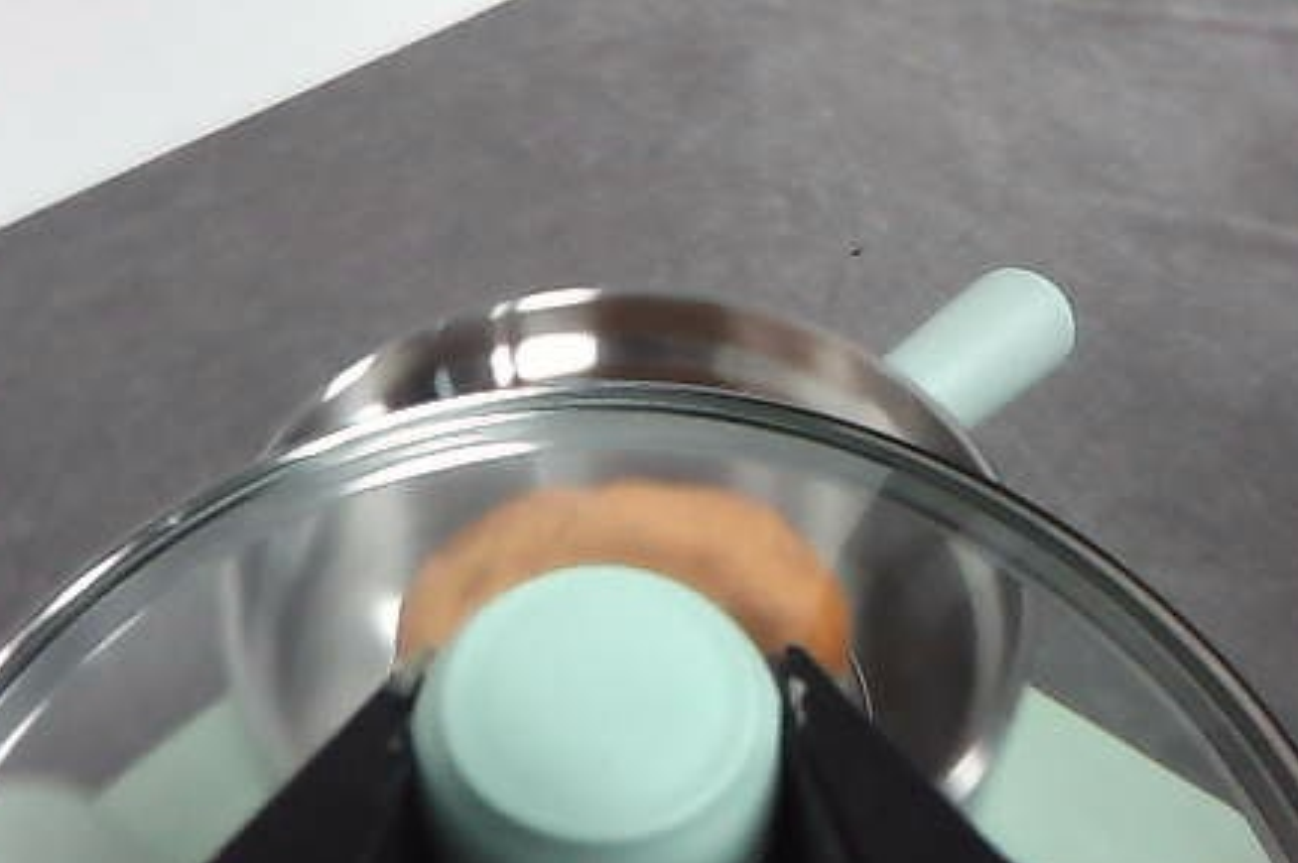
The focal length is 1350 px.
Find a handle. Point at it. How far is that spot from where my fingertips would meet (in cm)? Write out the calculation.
Where the fingertips would meet: at (610, 704), depth ≈ 12.3 cm
Handle: at (998, 334), depth ≈ 34.8 cm
Forward = object depth − fingertip depth = 34.8 − 12.3 = 22.5 cm
Right of the fingertips ≈ 10.2 cm
Down from the fingertips ≈ -4.1 cm
Straight-line distance = √(forward² + right² + down²) = √(22.5² + 10.2² + (-4.1)²) = 25.0 cm
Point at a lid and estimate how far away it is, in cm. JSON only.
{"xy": [203, 706], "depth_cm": 17.9}
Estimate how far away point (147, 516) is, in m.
0.462
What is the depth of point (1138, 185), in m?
0.613
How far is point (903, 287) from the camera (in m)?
0.559
